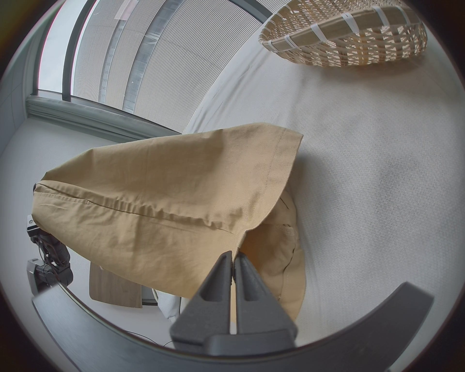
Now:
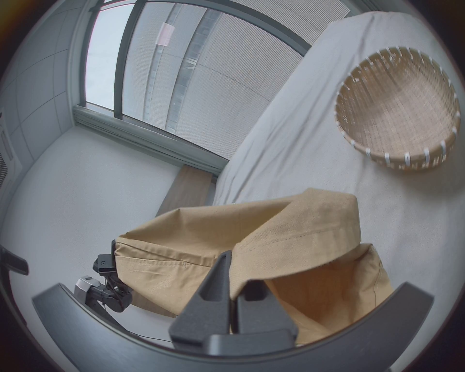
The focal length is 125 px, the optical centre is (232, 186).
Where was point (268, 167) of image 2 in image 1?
[208, 126]
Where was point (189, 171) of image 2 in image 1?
hidden
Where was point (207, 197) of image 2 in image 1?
hidden
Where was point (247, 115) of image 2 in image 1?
[199, 83]
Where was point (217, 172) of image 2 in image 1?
hidden
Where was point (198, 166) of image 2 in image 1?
hidden
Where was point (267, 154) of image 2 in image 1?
[209, 113]
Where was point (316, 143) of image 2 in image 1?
[251, 85]
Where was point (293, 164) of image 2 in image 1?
[228, 113]
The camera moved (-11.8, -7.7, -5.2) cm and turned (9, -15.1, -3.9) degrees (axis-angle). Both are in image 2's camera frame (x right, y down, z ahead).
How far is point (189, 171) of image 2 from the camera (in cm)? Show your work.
In image 1: hidden, so can't triangulate
Depth ≈ 146.7 cm
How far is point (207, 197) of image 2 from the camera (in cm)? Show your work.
In image 1: hidden, so can't triangulate
Depth ≈ 141.3 cm
